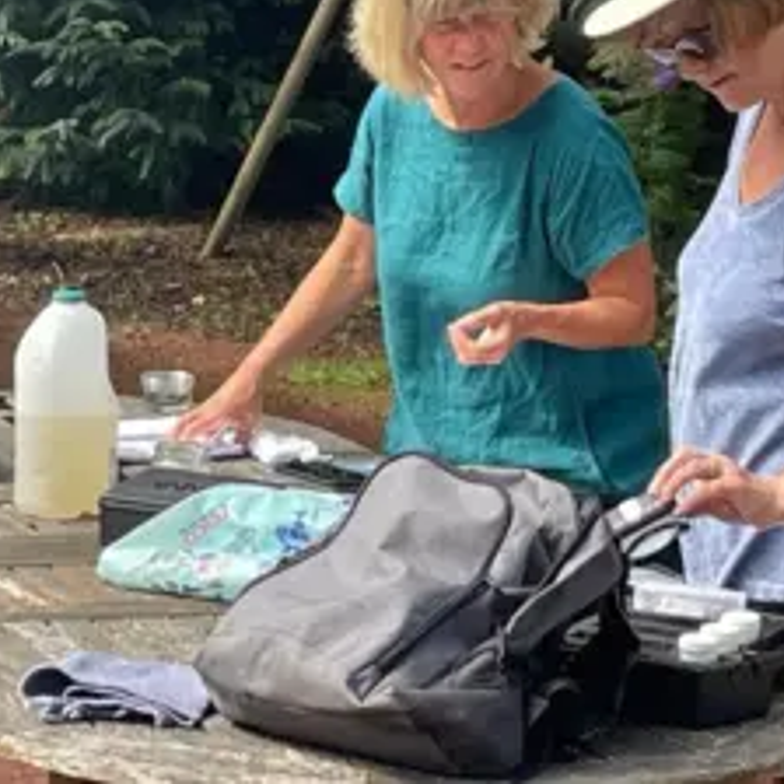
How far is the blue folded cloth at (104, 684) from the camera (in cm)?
282.9
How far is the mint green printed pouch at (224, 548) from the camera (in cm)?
340.8
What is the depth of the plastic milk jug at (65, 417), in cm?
370.5
